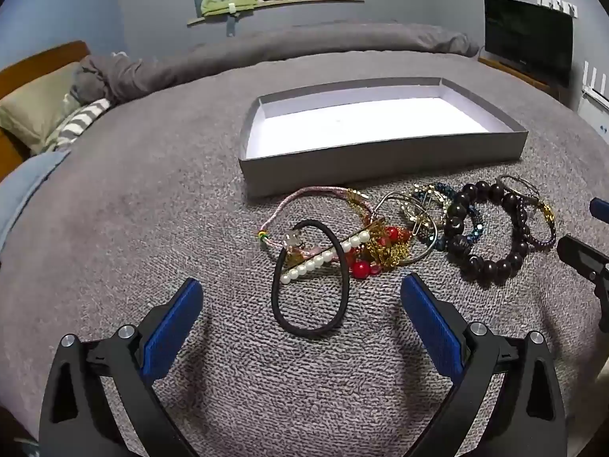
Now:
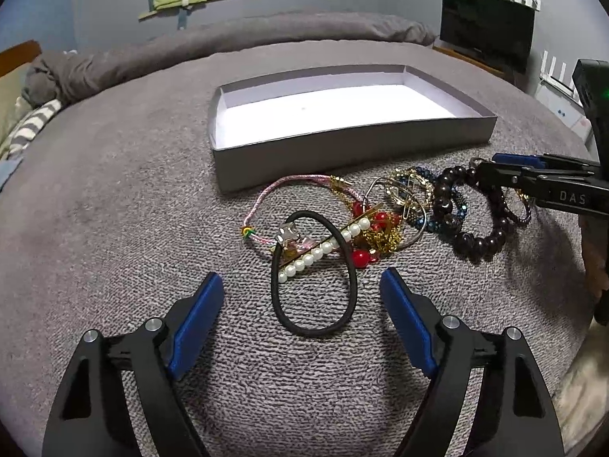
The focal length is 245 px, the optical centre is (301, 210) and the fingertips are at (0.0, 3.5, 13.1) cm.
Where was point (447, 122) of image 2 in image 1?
[473, 137]
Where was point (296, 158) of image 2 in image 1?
[320, 170]
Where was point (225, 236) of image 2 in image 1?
[245, 238]
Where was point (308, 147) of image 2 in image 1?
[332, 160]
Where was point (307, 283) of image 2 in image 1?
[307, 287]
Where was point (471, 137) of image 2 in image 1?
[499, 153]
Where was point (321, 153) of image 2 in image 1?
[344, 166]
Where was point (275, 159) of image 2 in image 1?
[300, 170]
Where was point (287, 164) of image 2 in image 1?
[311, 175]
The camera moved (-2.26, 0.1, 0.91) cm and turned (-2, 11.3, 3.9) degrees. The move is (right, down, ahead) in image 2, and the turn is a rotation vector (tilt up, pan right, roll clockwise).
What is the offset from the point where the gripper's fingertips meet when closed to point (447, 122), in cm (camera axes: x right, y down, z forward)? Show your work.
Same point in image 1: (473, 137)
Lens distortion: too large to triangulate
Depth by eye ≈ 17.7 cm
Right of the camera ≈ 12.8 cm
Down from the camera ≈ -7.7 cm
From the fingertips = (right, down, depth) - fingertips = (12.8, -7.7, 17.7) - (0.0, 3.5, 13.1) = (12.8, -11.2, 4.6) cm
Between the fingers? no
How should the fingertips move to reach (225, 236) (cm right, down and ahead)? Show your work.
Same point in image 1: (245, 238)
Lens distortion: small
Corrected for the turn = (245, 238) rotated by (2, -11.3, -3.9) degrees = (193, 237)
Disparity in x = 193 - 225 = -32 px
Pixels from centre = 193 - 301 = -108 px
Depth = (focal length × move right - pixels from centre × move ahead) / disparity = (245 × (-2.26) - (-108) × 0.91) / (-32) = (-553.7 - (-98.28)) / (-32) = -455.42 / (-32) = 14.2 cm
Right of the camera ≈ -4.6 cm
Down from the camera ≈ 1.6 cm
From the fingertips = (right, down, depth) - fingertips = (-4.6, 1.6, 14.2) - (0.0, 3.5, 13.1) = (-4.6, -1.9, 1.1) cm
Between the fingers? no
